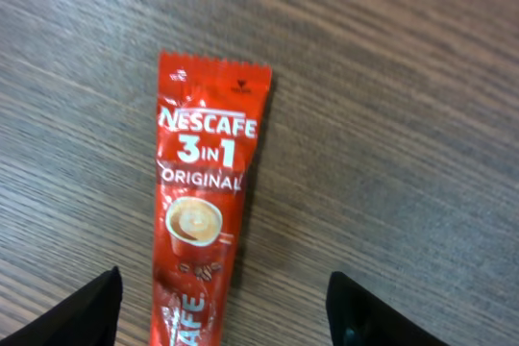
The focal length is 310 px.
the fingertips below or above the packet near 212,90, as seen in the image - below
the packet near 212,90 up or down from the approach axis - up
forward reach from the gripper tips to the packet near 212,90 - 2.6 cm
